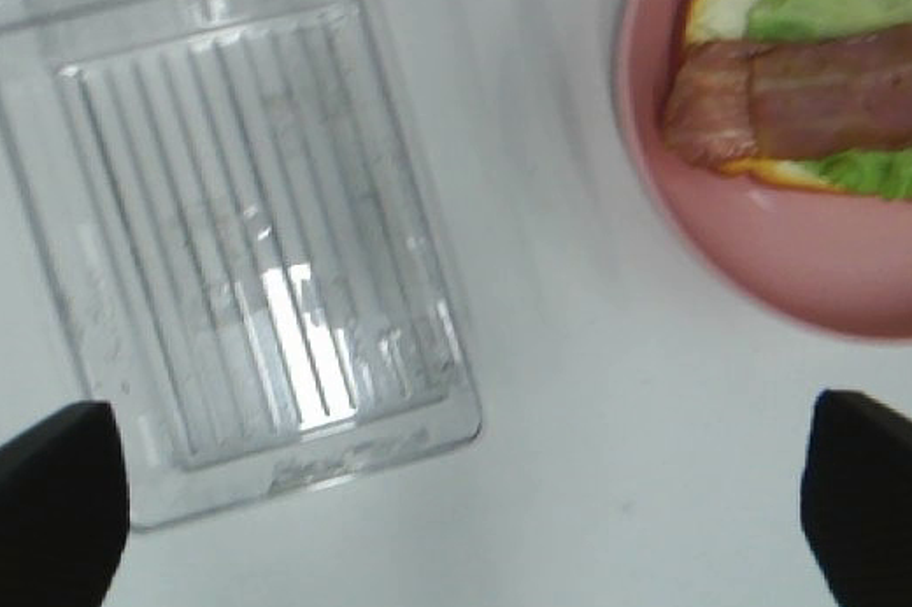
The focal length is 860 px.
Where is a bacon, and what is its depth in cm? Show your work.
Pixel: (895, 88)
Edges: (843, 39), (854, 147)
Size in pixels = sqrt((854 - 843)**2 + (147 - 39)**2) = 109 px
Physical size ~ 4.2 cm
Distance from the camera = focal length * physical size / size in pixels = 860 * 4.2 / 109 = 33.1 cm
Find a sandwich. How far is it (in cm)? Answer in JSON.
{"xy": [856, 49], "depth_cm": 33.6}
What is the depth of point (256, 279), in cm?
35.3
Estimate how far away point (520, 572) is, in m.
0.36
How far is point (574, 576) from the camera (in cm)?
36.5
